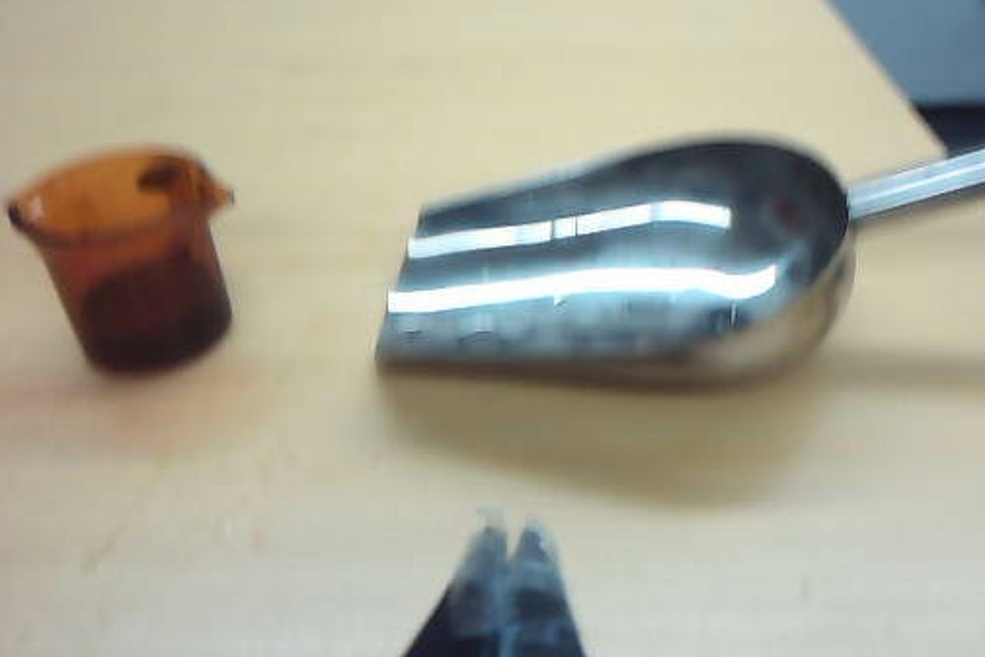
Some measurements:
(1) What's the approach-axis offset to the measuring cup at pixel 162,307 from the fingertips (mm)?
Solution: 169 mm
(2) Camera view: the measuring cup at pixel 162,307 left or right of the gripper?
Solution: left
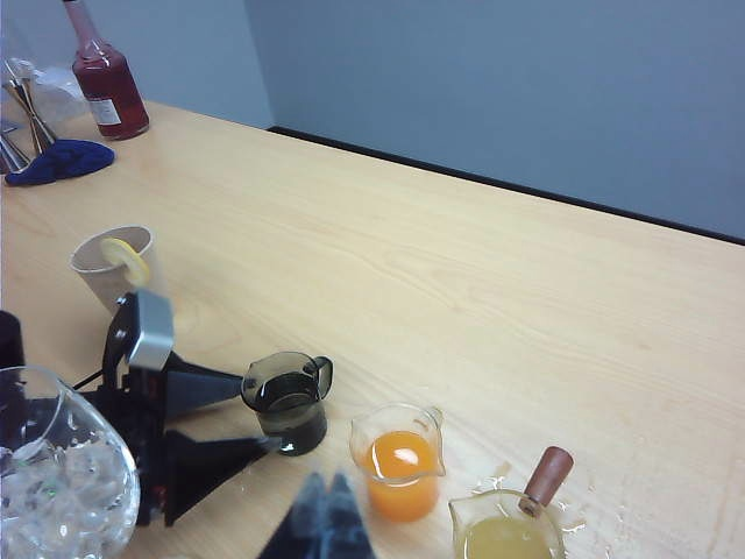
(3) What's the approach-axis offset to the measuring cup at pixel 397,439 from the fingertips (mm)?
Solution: 191 mm
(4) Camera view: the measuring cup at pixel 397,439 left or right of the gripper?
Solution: right
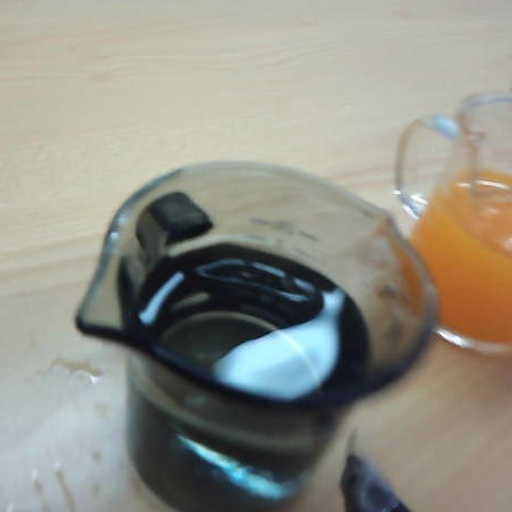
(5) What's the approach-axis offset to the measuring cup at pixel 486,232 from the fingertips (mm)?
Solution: 63 mm
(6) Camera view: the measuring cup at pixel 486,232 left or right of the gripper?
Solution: right
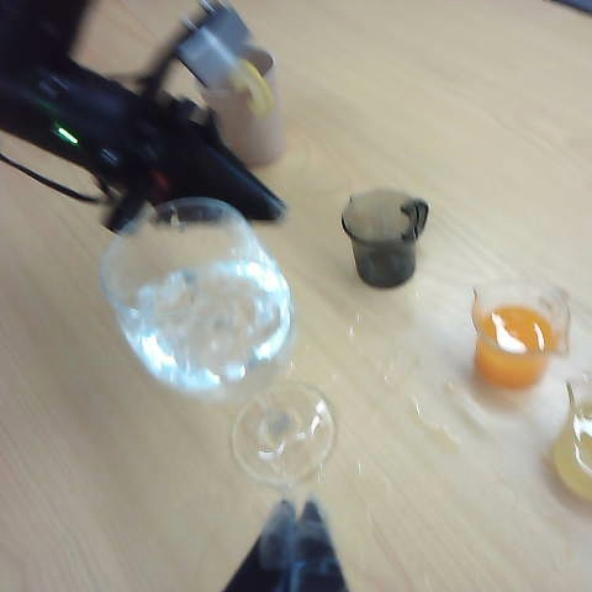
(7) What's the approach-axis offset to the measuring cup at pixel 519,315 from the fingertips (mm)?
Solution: 255 mm
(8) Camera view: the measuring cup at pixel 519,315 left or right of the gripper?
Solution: right
